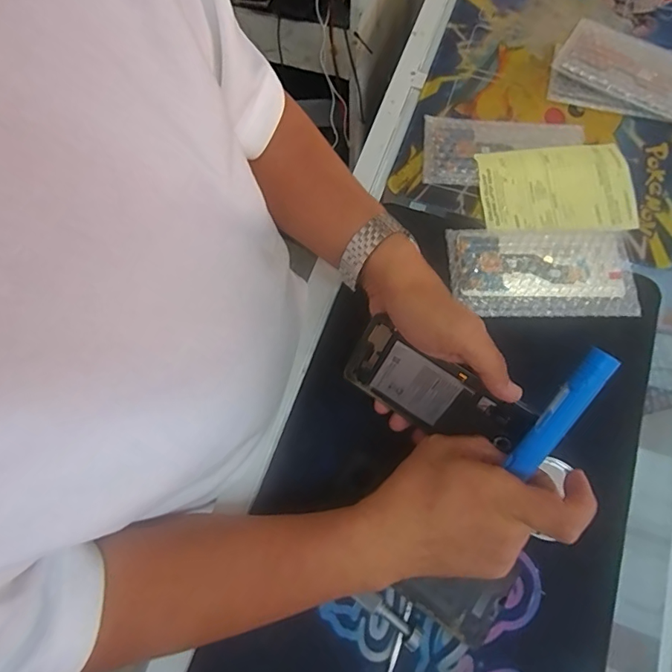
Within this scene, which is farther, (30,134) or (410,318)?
(410,318)

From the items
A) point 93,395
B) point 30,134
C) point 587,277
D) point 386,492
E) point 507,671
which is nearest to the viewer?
point 30,134

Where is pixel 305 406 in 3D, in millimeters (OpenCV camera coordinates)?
(-28, 67, 431)

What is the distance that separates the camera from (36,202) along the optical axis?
190mm

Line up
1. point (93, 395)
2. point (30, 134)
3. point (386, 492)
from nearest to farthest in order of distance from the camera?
1. point (30, 134)
2. point (93, 395)
3. point (386, 492)

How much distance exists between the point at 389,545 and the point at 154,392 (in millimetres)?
177

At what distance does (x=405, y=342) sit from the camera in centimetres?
34.8

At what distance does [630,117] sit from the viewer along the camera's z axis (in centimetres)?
51.4

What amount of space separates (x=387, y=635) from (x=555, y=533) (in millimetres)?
176

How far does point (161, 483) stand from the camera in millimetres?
297

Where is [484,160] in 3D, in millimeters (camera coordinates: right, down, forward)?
(158, -187, 488)

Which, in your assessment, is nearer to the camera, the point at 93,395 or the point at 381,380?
the point at 93,395

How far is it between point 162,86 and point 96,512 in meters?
0.235

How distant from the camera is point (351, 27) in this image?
0.964 meters

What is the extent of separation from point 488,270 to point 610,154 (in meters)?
0.195

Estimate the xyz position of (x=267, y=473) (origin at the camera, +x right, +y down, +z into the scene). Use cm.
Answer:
(-6.0, 12.2, 40.5)

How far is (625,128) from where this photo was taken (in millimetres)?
514

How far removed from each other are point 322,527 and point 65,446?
168mm

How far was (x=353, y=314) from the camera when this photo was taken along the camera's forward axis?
45.2 centimetres

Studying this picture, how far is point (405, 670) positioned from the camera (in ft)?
1.160

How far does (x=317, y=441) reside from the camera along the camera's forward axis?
41.8cm

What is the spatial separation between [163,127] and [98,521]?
222 mm

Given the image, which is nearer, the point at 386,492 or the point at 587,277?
the point at 386,492
